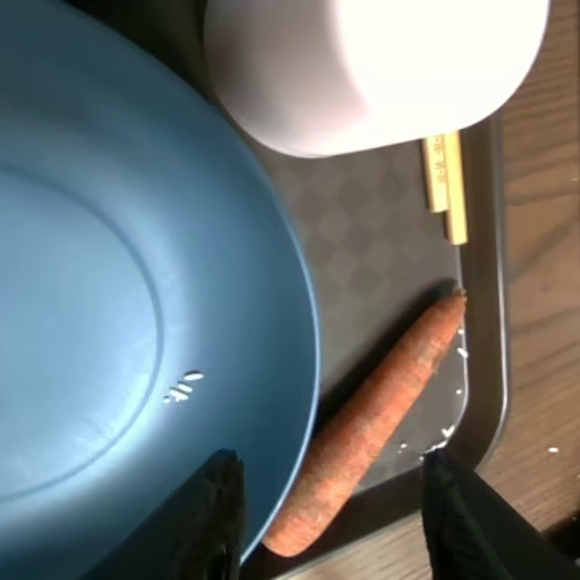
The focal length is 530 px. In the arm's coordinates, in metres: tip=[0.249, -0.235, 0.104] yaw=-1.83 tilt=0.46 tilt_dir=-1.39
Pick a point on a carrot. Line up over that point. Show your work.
Carrot: pixel (347, 445)
Going straight down, the gripper lands at: (209, 318)
Error right in the image ≈ 0.050 m
Error up in the image ≈ -0.055 m
Image right, in the arm's axes = (cos(yaw), sin(yaw)) = (cos(-1.83), sin(-1.83)) = (-0.256, -0.967)
Image up, in the arm's axes = (-sin(yaw), cos(yaw)) = (0.967, -0.256)
Move = error right × image right + error up × image up = 0.050 × (-0.256, -0.967) + (-0.055) × (0.967, -0.256) = (-0.066, -0.034) m
Goal = tip + move = (0.249, -0.235) + (-0.066, -0.034) = (0.183, -0.269) m
Length of the move = √((-0.066)² + (-0.034)²) = 0.074 m
Already lined up (within 0.02 m)? 0.074 ≥ 0.02, so no
